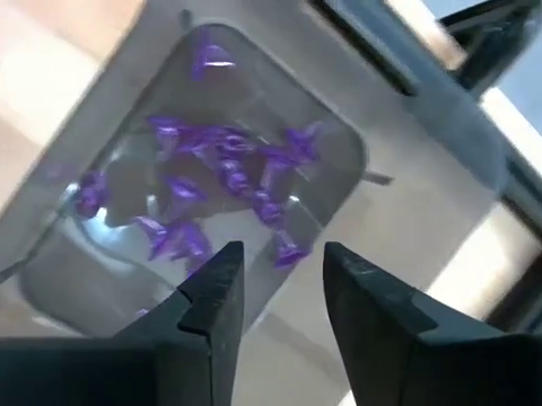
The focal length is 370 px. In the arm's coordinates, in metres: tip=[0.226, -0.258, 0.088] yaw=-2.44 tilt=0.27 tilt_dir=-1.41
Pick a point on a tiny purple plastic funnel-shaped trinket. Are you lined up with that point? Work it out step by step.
Tiny purple plastic funnel-shaped trinket: at (290, 253)
Where the gripper would land: (254, 216)
Gap right in the image ~ 0.019 m
Gap up in the image ~ -0.020 m
Image right, in the arm's axes = (cos(yaw), sin(yaw)) = (cos(-2.44), sin(-2.44)) = (-0.764, -0.645)
Image up, in the arm's axes = (-sin(yaw), cos(yaw)) = (0.645, -0.764)
Move = gap right * image right + gap up * image up = 0.019 * (-0.764, -0.645) + (-0.020) * (0.645, -0.764) = (-0.027, 0.003) m
New position = tip + move = (0.226, -0.258) + (-0.027, 0.003) = (0.199, -0.255) m
Length of the move = sqrt((-0.027)**2 + 0.003**2) = 0.027 m
Lined up (within 0.02 m)? 0.027 >= 0.02, so no
